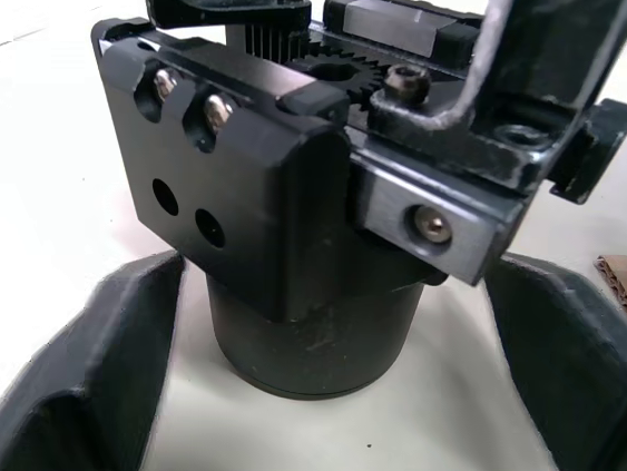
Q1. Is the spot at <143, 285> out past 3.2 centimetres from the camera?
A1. yes

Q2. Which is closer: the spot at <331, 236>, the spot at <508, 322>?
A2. the spot at <331, 236>

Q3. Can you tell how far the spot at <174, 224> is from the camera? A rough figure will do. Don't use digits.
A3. seven centimetres

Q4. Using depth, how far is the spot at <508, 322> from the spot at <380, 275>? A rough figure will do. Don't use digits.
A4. three centimetres

